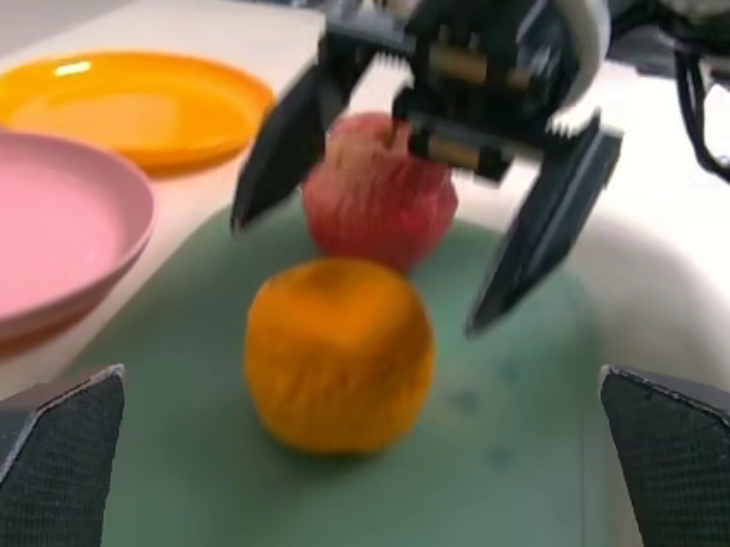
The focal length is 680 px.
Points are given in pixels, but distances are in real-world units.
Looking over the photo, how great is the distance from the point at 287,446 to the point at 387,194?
12.5cm

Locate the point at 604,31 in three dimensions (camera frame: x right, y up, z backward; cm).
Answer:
(7.3, 7.3, -22.1)

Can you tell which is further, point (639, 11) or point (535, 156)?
point (639, 11)

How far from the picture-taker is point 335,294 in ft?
0.748

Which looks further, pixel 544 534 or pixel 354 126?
pixel 354 126

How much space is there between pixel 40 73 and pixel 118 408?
1.571 feet

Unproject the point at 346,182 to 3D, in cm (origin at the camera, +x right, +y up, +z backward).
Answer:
(-0.9, 4.1, -31.2)

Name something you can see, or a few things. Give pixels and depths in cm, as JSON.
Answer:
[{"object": "orange fruit", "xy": [337, 354], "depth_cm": 21.0}]

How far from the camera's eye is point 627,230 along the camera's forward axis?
44.1 cm

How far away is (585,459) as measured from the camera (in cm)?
25.9

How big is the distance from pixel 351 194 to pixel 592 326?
134mm

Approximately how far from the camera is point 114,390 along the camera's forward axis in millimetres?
91

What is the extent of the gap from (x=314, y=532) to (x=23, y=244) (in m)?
0.210

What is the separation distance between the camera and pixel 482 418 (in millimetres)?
268

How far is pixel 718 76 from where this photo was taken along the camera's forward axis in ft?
1.126

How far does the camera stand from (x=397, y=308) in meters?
0.229

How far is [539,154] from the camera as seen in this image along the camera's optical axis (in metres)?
0.218

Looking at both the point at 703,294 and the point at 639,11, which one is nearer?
the point at 639,11
